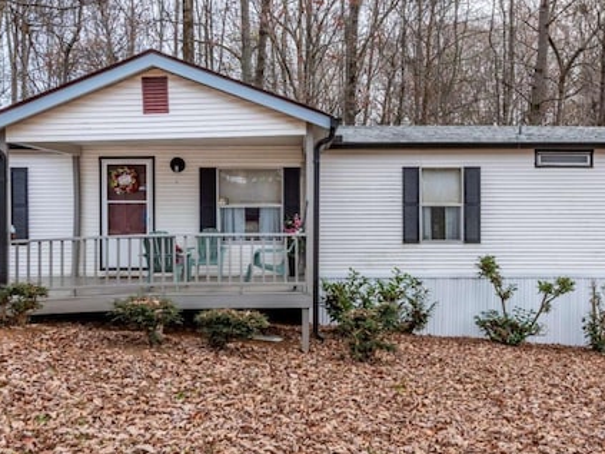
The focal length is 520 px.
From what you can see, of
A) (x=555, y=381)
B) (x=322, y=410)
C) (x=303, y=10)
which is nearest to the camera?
(x=322, y=410)

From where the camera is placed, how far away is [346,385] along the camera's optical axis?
5782 millimetres

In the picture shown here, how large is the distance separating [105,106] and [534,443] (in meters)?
6.27

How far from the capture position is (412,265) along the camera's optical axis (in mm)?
9324

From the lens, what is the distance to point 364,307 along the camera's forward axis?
25.5 ft

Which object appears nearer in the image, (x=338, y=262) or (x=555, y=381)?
(x=555, y=381)

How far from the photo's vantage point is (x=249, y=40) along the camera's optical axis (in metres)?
15.3

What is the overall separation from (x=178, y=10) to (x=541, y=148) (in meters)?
12.4

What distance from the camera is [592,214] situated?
365 inches

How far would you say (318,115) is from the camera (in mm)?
6737

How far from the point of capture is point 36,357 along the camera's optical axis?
5.75 meters

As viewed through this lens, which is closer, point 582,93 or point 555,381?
point 555,381

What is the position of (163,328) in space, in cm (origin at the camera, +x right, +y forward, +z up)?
(-194, 738, -141)

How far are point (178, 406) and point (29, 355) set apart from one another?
2.13 meters

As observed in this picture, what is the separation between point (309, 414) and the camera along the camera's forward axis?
4.88 m

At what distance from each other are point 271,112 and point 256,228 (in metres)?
2.83

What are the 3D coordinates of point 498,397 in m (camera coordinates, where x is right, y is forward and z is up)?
(2.19, 5.89, -1.90)

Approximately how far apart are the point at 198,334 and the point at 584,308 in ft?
22.3

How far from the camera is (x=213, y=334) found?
21.4ft

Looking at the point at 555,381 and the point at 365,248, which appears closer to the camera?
the point at 555,381

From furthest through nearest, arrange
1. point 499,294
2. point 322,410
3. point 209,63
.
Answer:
point 209,63
point 499,294
point 322,410

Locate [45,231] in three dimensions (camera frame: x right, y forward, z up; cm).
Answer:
(-453, 924, -7)

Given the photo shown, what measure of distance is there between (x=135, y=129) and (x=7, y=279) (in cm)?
265
